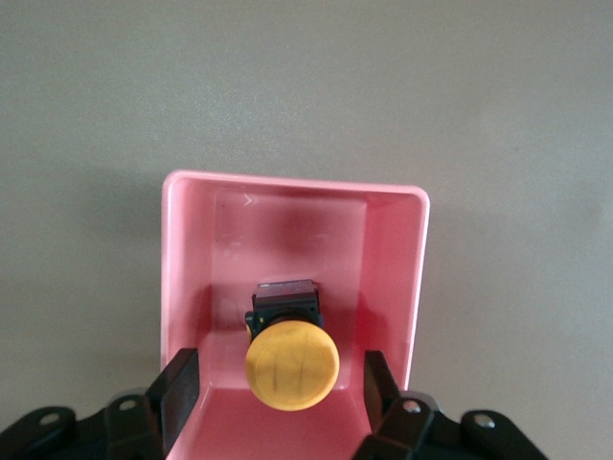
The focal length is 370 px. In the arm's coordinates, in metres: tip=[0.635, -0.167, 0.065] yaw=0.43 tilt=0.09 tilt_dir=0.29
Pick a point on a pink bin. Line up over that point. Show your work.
Pink bin: pixel (237, 232)
Spot straight below the gripper: (284, 366)
Error right in the image ≈ -0.024 m
Error up in the image ≈ 0.053 m
Image right, in the arm's axes = (cos(yaw), sin(yaw)) = (cos(0.43), sin(0.43)) = (0.909, 0.417)
Image up, in the arm's axes = (-sin(yaw), cos(yaw)) = (-0.417, 0.909)
Move = error right × image right + error up × image up = -0.024 × (0.909, 0.417) + 0.053 × (-0.417, 0.909) = (-0.044, 0.038) m
Target = tip + move = (0.635, -0.167) + (-0.044, 0.038) = (0.591, -0.129) m
Distance to move = √((-0.044)² + 0.038²) = 0.058 m
Lined up before moving (within 0.02 m)? 0.058 ≥ 0.02, so no
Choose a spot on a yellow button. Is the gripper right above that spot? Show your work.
Yellow button: pixel (292, 366)
Spot straight below the gripper: (284, 366)
Error right in the image ≈ 0.002 m
Error up in the image ≈ 0.008 m
Image right, in the arm's axes = (cos(yaw), sin(yaw)) = (cos(0.43), sin(0.43)) = (0.909, 0.417)
Image up, in the arm's axes = (-sin(yaw), cos(yaw)) = (-0.417, 0.909)
Move = error right × image right + error up × image up = 0.002 × (0.909, 0.417) + 0.008 × (-0.417, 0.909) = (-0.002, 0.008) m
Target = tip + move = (0.635, -0.167) + (-0.002, 0.008) = (0.633, -0.159) m
Distance to move = √((-0.002)² + 0.008²) = 0.008 m
Lined up (within 0.02 m)? 0.008 < 0.02, so yes
